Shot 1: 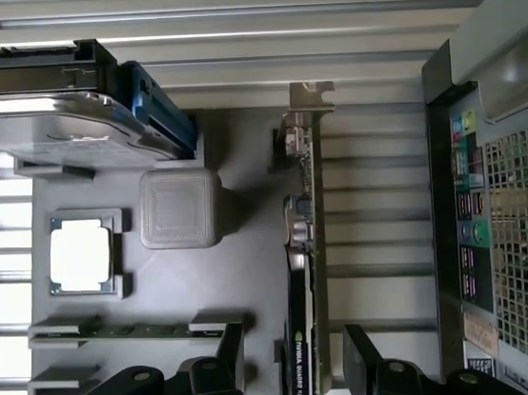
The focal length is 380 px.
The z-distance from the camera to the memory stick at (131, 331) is twenty-six centimetres.
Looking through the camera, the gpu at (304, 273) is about twenty centimetres away.
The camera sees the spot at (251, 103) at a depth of twenty-eight centimetres.
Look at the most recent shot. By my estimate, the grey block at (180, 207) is thirteen centimetres from the camera.
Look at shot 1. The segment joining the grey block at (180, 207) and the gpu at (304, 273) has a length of nine centimetres.
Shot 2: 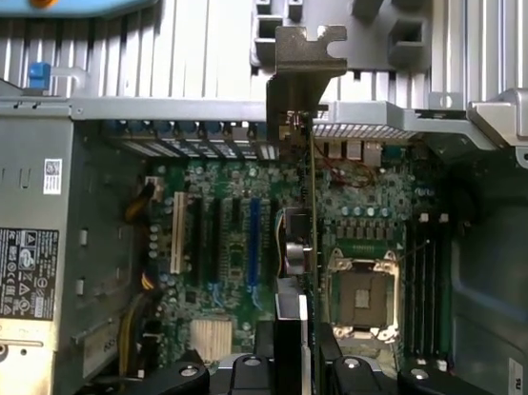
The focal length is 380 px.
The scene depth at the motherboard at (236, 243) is forty-one centimetres.
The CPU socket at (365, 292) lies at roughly thirty-nine centimetres from the camera.
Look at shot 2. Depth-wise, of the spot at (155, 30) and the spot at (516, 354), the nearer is the spot at (516, 354).
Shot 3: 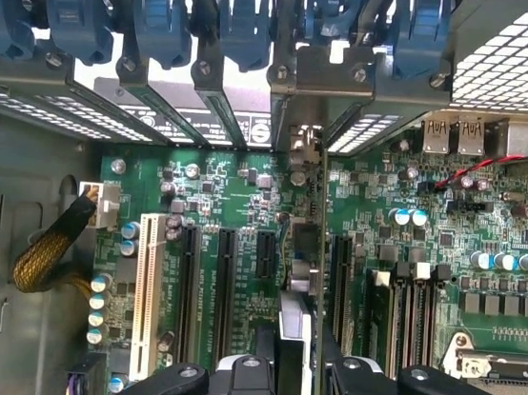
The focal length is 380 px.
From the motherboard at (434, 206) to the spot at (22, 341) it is twenty-one centimetres.
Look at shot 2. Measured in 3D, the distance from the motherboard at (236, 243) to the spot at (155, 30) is twenty-seven centimetres.
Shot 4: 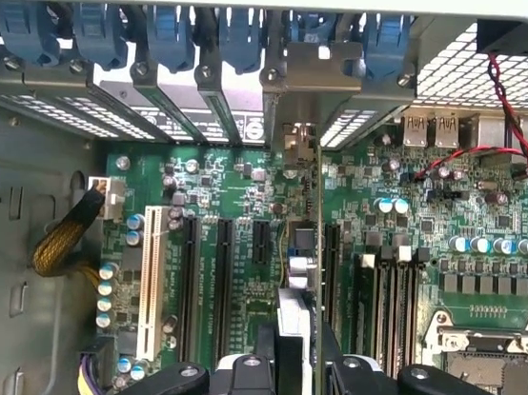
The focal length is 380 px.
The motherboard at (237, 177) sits twenty-two centimetres from the camera.
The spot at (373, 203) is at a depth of twenty-two centimetres.
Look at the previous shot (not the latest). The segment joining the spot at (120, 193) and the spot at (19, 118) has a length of seven centimetres.
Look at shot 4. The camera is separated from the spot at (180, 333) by twenty-two centimetres.
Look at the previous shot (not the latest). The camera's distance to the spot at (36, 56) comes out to ten centimetres.
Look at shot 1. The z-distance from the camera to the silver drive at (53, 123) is fifteen centimetres.
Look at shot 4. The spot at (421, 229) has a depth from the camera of twenty-two centimetres.
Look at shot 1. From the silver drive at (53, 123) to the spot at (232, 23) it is eighteen centimetres.
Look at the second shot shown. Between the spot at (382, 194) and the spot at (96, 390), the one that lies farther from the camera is the spot at (382, 194).
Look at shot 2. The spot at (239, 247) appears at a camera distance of forty centimetres.
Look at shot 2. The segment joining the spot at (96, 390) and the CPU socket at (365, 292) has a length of twenty-seven centimetres.
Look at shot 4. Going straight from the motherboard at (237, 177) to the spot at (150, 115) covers seven centimetres.
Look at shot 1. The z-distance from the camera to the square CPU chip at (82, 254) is twenty-six centimetres.
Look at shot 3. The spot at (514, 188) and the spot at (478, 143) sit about four centimetres from each other.
